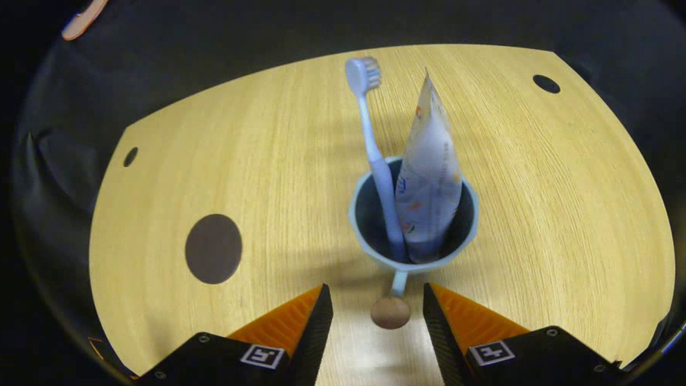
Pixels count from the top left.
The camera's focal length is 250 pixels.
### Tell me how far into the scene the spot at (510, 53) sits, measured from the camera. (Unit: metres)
It's 0.305 m away.

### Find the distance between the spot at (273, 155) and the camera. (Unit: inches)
Roughly 11.3 in.

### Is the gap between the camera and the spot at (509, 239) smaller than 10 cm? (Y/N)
N

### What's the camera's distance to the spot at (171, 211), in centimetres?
The camera is 28.6 cm from the spot at (171, 211).

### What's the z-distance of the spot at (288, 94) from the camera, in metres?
Estimated at 0.337 m.

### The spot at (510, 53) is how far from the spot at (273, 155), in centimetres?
Estimated: 45.9 cm.

